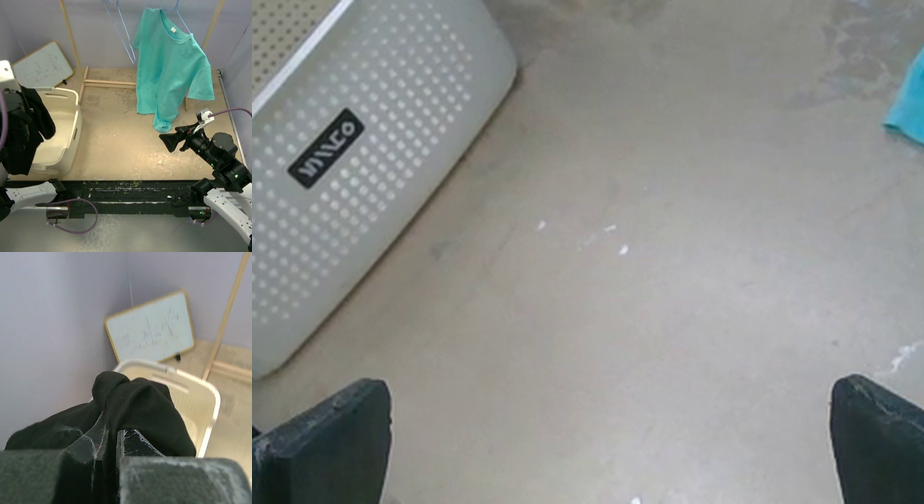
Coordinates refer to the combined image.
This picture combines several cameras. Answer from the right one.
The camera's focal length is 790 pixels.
Is the point at x=306, y=241 located more distant from the camera compared to the point at x=865, y=412?
(A) No (B) Yes
Answer: (B)
Could you figure out which of the point at x=334, y=258 and the point at x=871, y=215 is farther away?
(A) the point at x=871, y=215 (B) the point at x=334, y=258
Answer: (B)
30cm: is the point at x=735, y=56 farther than that from the camera?
(A) No (B) Yes
Answer: (B)
How far does the point at x=765, y=173 lie from the point of view of this shot?
(A) 50cm (B) 25cm
Answer: (A)
Taking 75cm as the threshold, is the point at x=291, y=106 beyond it from the camera?
(A) Yes (B) No
Answer: (B)
What's the as-the-crow-flies distance from the point at x=735, y=56 to the point at x=334, y=258?
(A) 16cm (B) 32cm (C) 22cm
Answer: (B)
